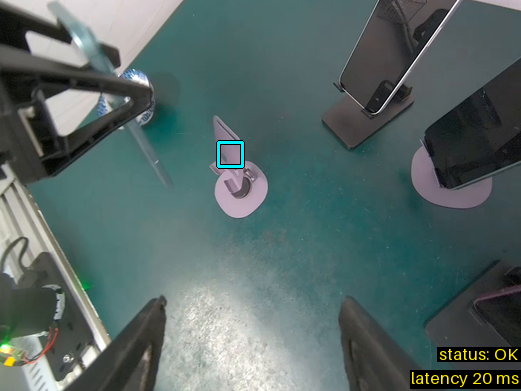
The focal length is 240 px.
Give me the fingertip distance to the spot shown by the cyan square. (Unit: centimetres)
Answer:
~20.9 centimeters.
